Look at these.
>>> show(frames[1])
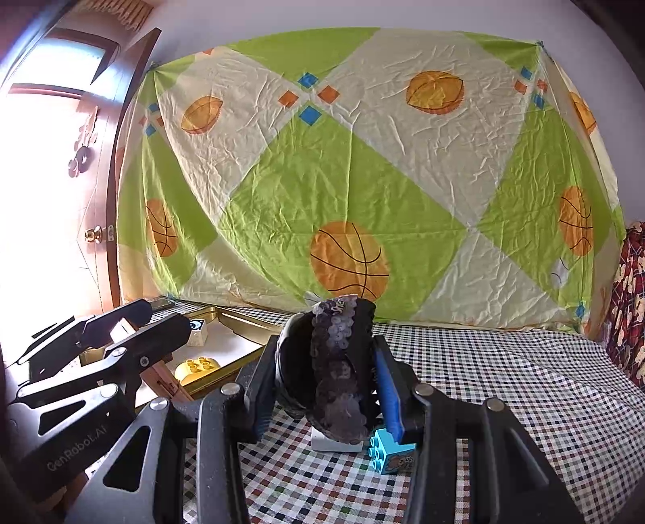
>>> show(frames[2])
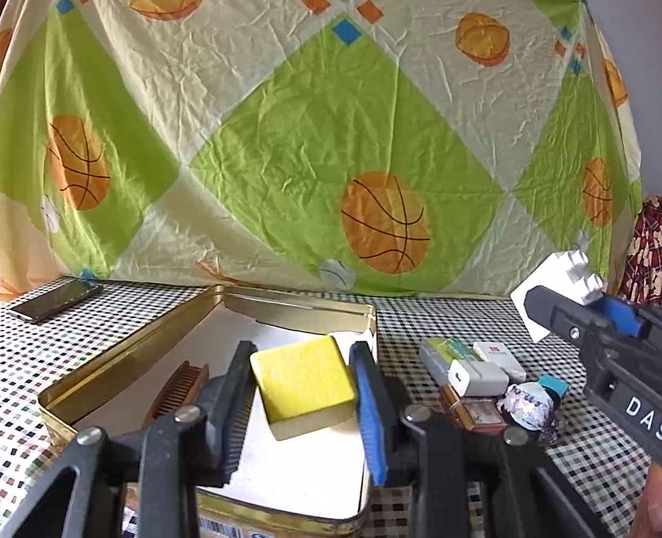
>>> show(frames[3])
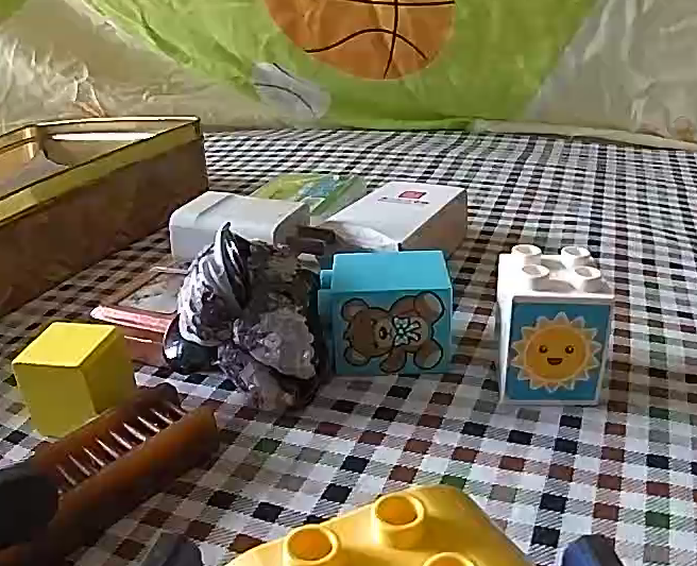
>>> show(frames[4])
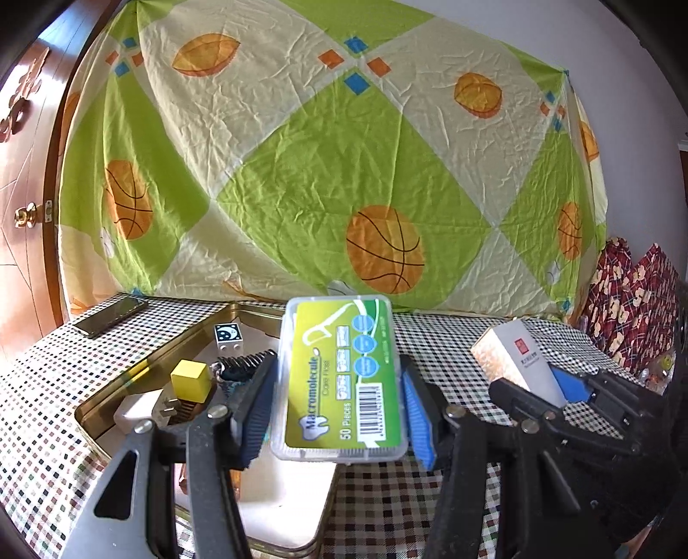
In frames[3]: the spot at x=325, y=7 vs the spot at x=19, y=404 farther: the spot at x=325, y=7
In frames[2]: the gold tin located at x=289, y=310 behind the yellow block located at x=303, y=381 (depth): 0.29 m
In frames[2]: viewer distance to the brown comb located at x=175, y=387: 0.22 m
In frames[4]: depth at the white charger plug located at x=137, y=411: 0.15 m
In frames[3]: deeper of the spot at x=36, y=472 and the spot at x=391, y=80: the spot at x=391, y=80
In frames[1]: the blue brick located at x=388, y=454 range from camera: 0.15 m
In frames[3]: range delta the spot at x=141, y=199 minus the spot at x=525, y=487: 0.19 m
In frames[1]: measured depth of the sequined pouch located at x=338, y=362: 0.10 m
